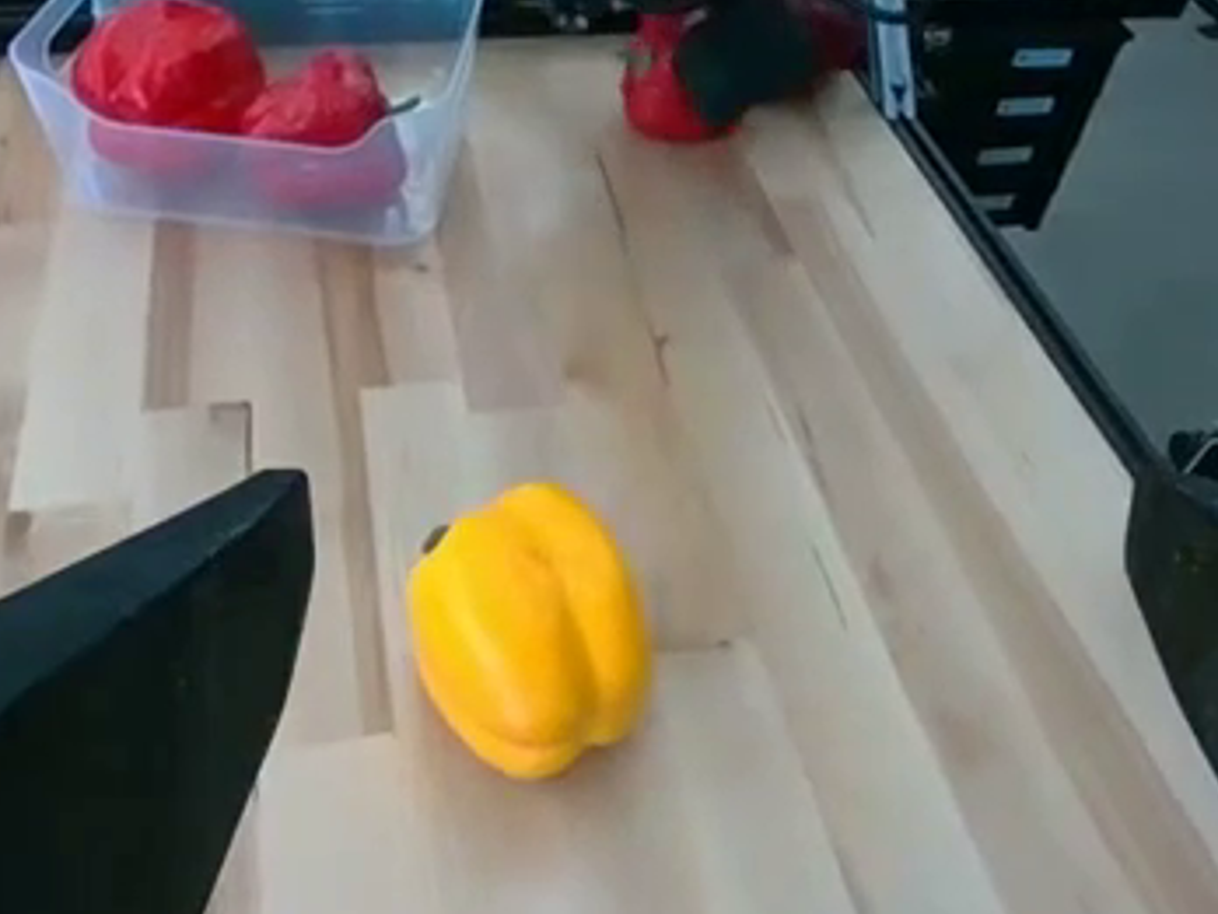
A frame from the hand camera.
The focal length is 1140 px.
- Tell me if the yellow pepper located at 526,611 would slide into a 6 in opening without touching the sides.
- Yes.
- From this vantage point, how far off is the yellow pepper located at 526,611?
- About 33.5 cm.
